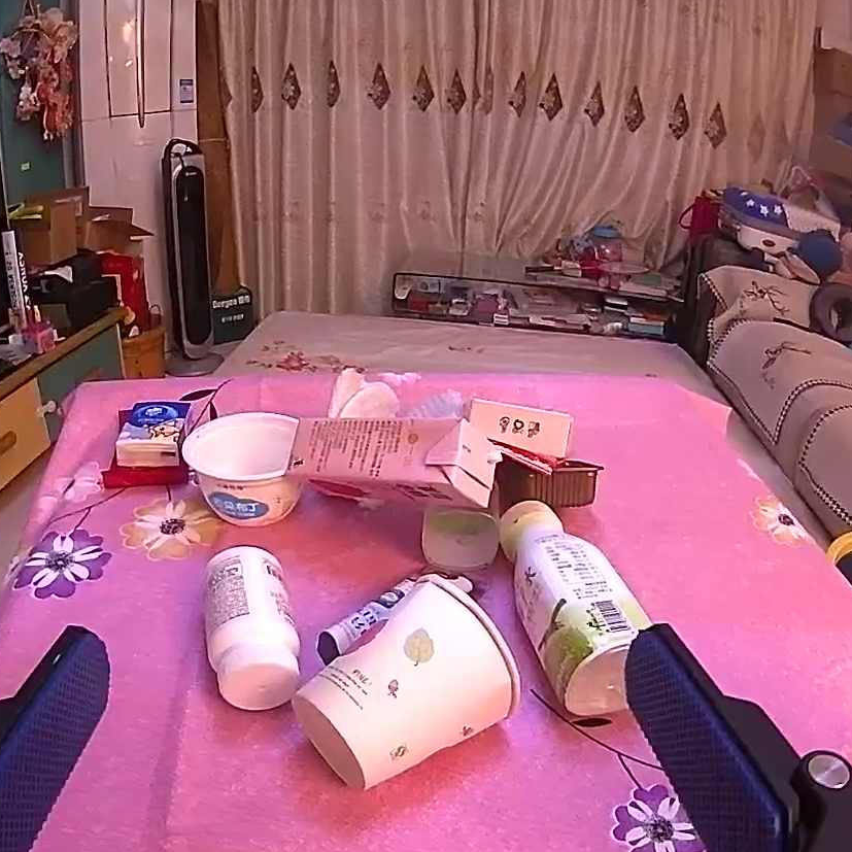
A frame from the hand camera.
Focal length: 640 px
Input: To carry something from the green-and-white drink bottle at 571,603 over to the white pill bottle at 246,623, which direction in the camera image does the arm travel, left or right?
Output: left
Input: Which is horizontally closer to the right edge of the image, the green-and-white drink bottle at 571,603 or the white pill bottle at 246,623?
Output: the green-and-white drink bottle
